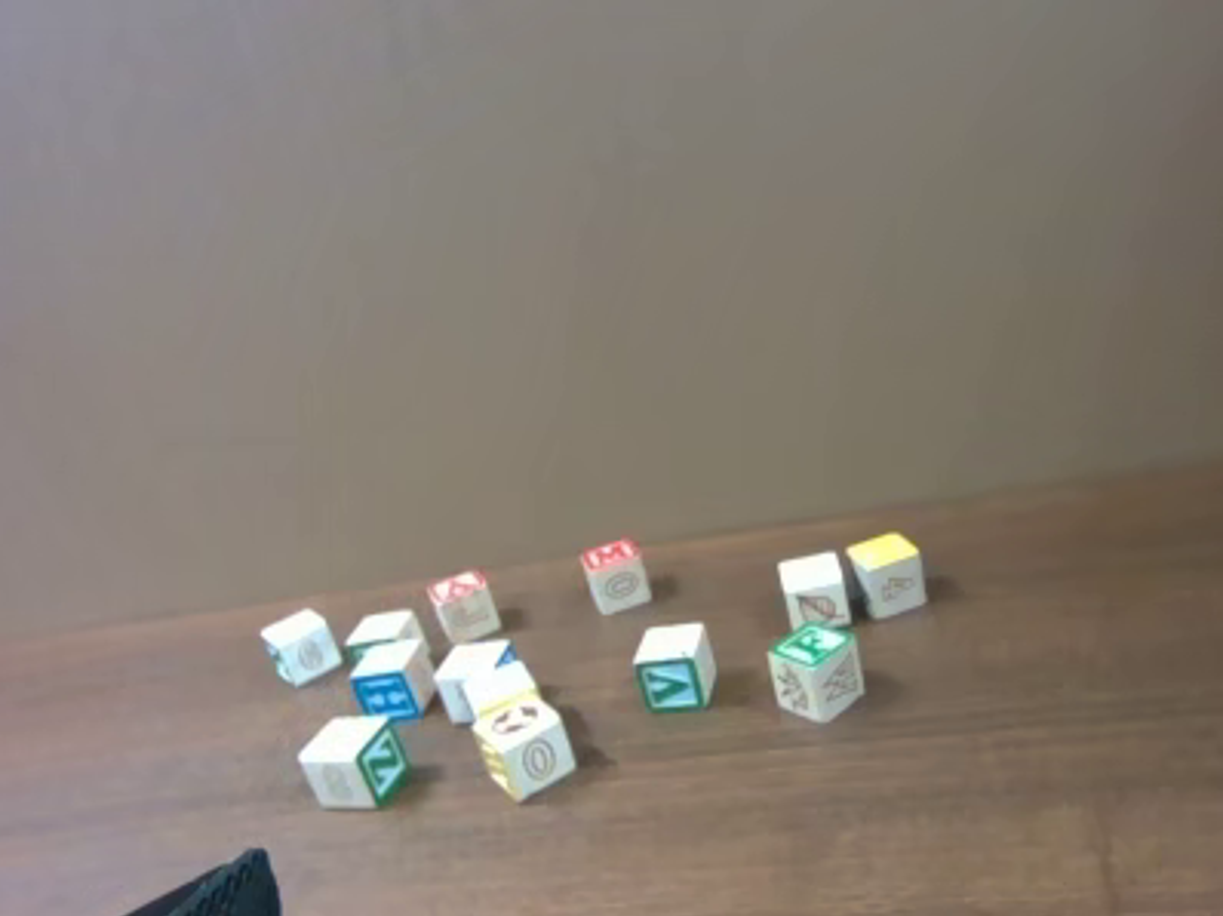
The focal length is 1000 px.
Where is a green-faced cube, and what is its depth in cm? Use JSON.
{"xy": [354, 763], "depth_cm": 43.4}
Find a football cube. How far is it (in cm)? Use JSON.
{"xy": [388, 677], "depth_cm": 50.2}
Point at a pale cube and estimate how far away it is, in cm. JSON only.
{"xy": [677, 650], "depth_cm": 46.5}
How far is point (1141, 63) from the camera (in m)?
0.504
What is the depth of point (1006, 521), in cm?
57.9
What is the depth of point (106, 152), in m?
0.565
